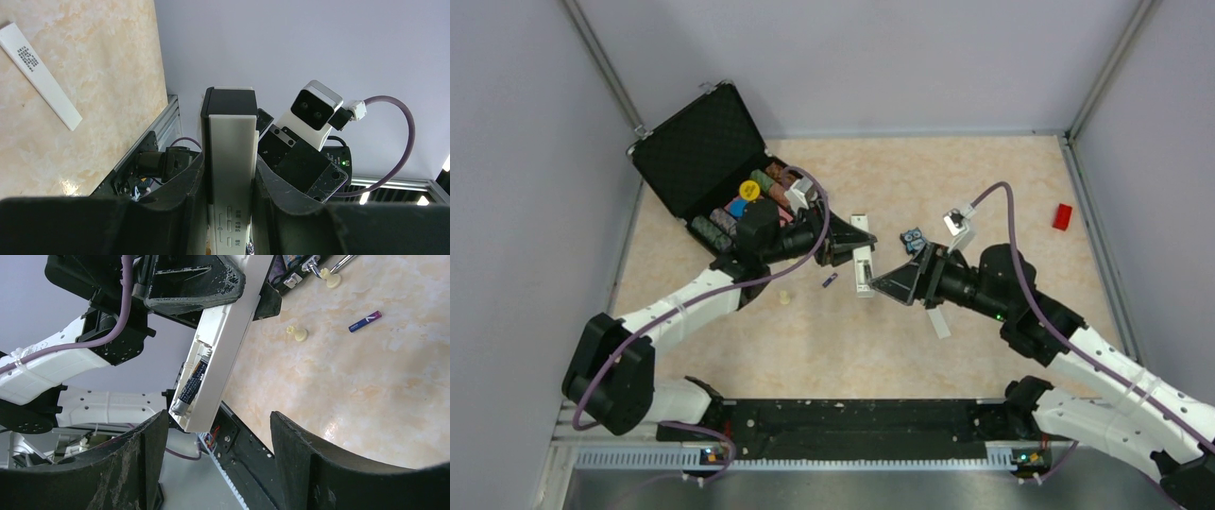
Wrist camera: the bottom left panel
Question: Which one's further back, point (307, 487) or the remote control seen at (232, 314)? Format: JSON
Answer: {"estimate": "remote control seen at (232, 314)"}

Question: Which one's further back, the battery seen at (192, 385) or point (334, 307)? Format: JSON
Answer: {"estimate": "point (334, 307)"}

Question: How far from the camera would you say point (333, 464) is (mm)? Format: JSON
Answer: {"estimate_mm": 69}

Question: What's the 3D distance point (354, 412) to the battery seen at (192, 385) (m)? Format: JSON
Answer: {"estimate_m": 0.27}

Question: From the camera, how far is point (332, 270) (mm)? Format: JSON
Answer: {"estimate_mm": 388}

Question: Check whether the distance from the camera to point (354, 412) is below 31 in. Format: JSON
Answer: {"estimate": true}

